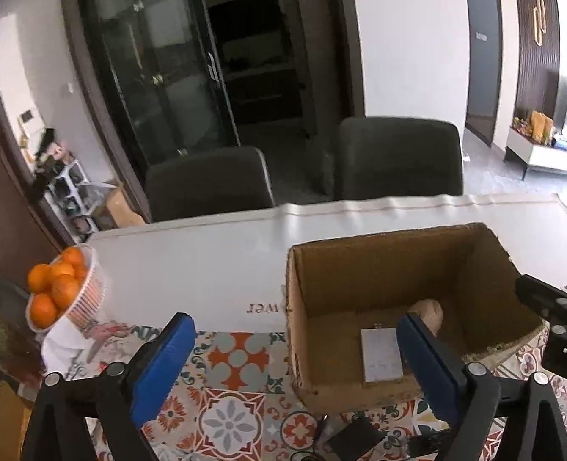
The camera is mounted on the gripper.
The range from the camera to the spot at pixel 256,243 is 51.5 centimetres.
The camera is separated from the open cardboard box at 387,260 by 27.1 centimetres.
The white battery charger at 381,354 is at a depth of 28.5 centimetres.
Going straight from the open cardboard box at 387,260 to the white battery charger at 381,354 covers 12.3 centimetres.
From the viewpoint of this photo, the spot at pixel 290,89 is 282.6 centimetres away.
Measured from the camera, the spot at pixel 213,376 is 32.1 centimetres away.
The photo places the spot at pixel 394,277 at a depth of 28.9 centimetres.
